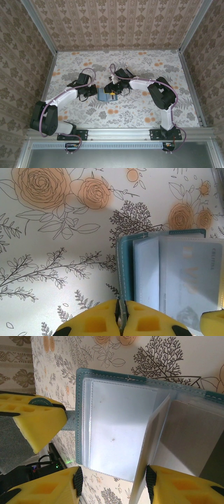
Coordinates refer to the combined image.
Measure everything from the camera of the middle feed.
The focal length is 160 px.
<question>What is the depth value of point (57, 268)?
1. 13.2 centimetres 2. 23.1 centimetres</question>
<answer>1. 13.2 centimetres</answer>
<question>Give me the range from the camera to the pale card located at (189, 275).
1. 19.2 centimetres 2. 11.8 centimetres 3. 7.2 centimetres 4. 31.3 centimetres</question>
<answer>2. 11.8 centimetres</answer>
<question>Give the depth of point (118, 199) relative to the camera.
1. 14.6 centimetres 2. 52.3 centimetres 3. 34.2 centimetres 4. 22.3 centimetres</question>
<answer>1. 14.6 centimetres</answer>
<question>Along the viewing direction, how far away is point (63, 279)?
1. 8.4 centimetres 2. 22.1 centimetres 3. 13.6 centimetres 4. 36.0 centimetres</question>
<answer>3. 13.6 centimetres</answer>
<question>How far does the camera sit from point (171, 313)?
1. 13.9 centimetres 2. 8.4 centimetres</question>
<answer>1. 13.9 centimetres</answer>
